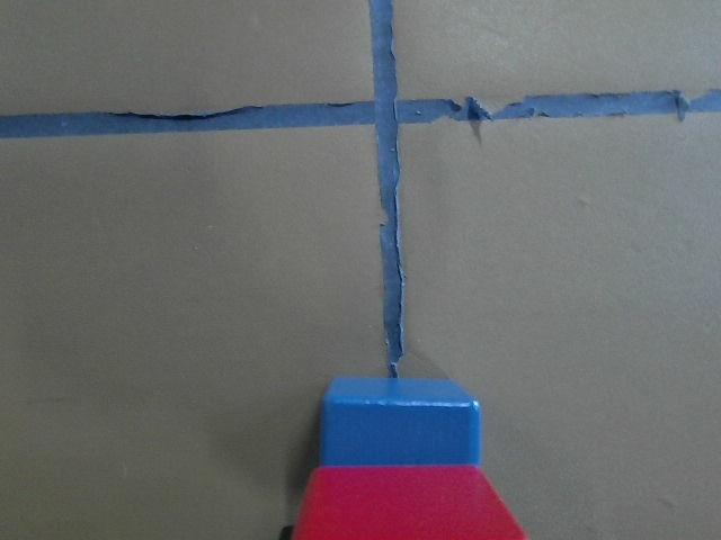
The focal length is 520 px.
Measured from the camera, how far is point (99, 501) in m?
0.21

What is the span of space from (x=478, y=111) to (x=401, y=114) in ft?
0.11

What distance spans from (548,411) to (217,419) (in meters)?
0.14

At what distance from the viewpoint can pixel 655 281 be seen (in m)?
0.22

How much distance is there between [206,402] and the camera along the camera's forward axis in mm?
215

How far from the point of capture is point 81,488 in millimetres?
212

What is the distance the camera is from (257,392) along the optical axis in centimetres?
21.5

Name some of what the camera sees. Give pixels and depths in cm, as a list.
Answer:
- blue block [400,422]: 17.3 cm
- red block [406,504]: 13.8 cm

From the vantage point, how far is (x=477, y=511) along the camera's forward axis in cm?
13.5

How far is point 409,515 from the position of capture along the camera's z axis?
0.433 ft

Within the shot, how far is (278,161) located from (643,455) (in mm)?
194

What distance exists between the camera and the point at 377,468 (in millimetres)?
163

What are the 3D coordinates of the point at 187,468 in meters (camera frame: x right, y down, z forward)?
(-0.071, 0.080, 0.213)

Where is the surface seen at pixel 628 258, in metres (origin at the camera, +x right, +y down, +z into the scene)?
(0.112, -0.006, 0.220)

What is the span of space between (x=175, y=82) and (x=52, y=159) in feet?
0.20
